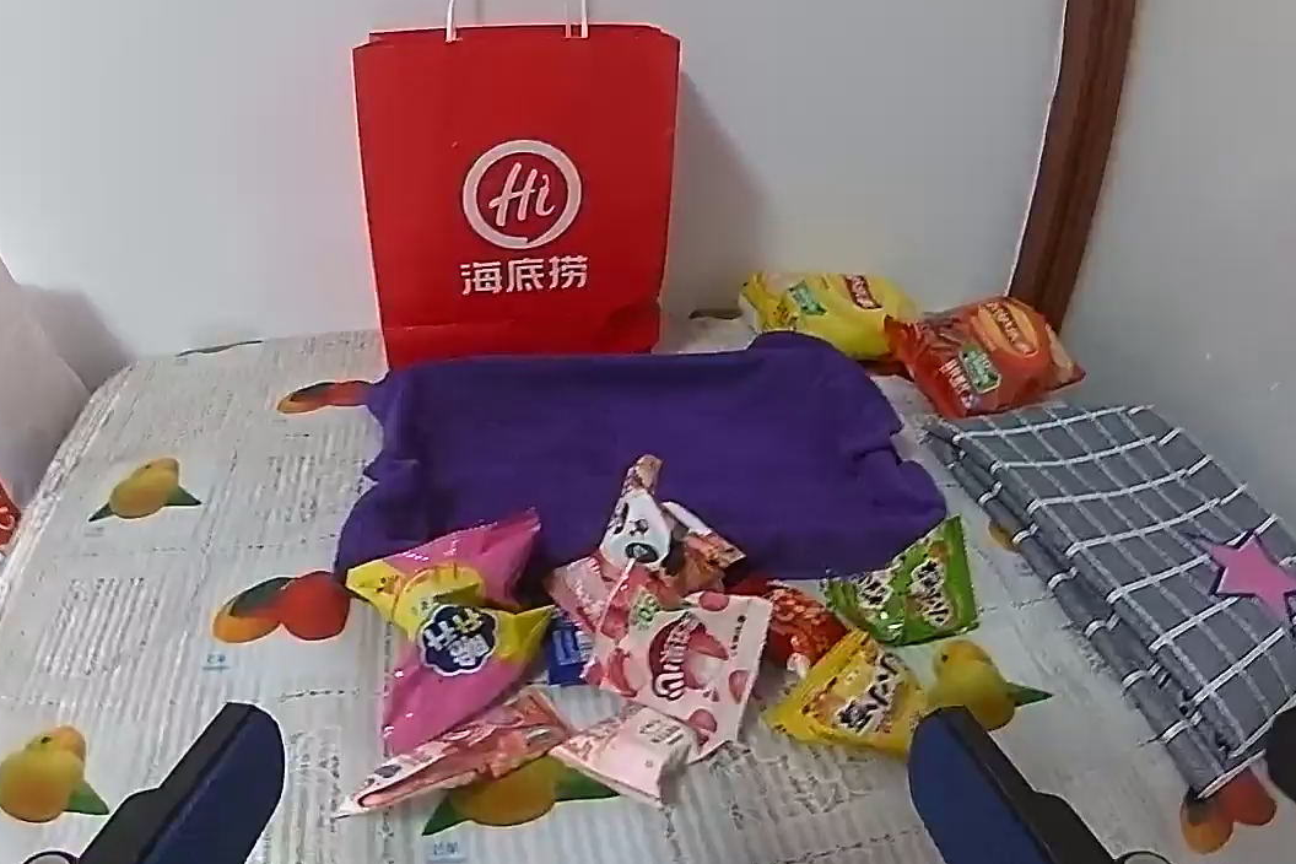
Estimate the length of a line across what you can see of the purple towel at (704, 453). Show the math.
True size: about 33.1 cm
Endpoints: (383, 447), (898, 457)
Size in the image = sqrt((898 - 383)^2 + (457 - 447)^2) = 515 px
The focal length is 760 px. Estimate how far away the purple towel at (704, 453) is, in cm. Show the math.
Depth = focal length * true size / size in the image = 760 * 33.1 / 515 = 48.8 cm
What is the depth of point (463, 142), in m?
0.474
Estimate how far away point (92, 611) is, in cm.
38.0
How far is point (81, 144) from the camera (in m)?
0.494
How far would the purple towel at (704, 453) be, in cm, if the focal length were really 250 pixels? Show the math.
Depth = focal length * true size / size in the image = 250 * 33.1 / 515 = 16.1 cm
